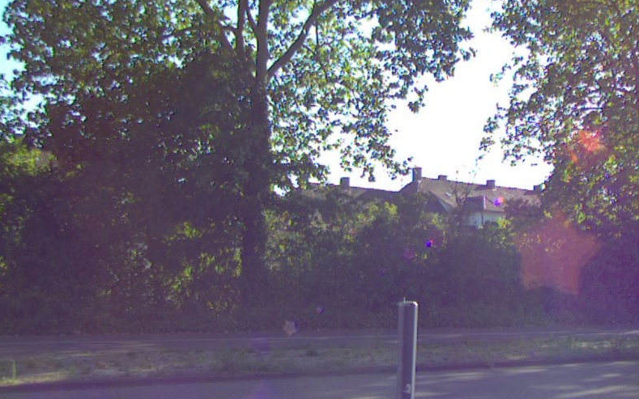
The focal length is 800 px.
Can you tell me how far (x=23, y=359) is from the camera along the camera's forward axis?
12.8 meters

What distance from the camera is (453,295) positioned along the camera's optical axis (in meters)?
22.0

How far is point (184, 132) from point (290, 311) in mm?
4862

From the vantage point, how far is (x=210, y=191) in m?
18.6

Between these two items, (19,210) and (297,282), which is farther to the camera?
(297,282)

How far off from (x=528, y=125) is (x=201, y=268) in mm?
12579

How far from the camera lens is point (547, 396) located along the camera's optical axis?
1010 cm

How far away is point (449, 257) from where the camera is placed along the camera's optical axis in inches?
854

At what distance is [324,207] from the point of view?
19891mm

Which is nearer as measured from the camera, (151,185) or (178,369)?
(178,369)

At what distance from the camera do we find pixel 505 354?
14668 millimetres

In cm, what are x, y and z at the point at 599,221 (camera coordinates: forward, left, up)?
(2626, -925, -70)

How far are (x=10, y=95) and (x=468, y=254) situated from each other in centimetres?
1231

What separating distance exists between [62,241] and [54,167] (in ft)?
8.11

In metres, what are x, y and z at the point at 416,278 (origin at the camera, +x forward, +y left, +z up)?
(21.16, -2.59, -2.04)

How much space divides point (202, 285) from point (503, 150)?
41.8 feet

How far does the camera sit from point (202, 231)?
19.4 meters

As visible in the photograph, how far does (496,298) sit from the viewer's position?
72.4 ft

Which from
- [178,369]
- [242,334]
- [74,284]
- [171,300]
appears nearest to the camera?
[178,369]

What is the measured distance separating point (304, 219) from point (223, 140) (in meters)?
3.61

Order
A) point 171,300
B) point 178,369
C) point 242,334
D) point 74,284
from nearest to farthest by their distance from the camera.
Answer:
point 178,369, point 242,334, point 74,284, point 171,300

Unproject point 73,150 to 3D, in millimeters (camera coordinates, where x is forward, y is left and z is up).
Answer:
(19612, 5857, 1075)

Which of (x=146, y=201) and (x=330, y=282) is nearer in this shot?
(x=146, y=201)
